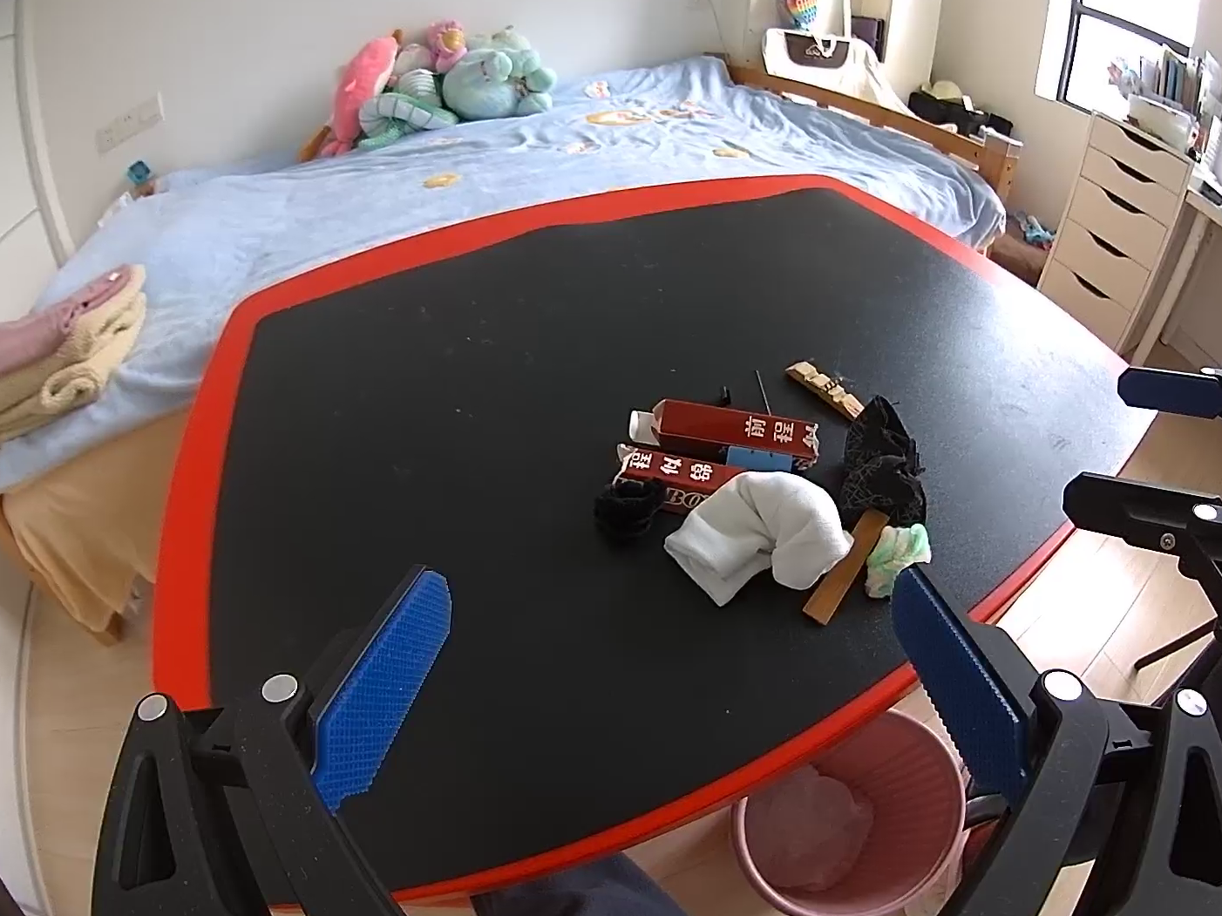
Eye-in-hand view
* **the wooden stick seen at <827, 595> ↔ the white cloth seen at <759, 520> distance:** 4 centimetres.
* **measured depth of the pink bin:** 43 centimetres.
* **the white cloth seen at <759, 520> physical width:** 6 centimetres.
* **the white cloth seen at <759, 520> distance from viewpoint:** 21 centimetres.
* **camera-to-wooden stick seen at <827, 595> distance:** 21 centimetres.
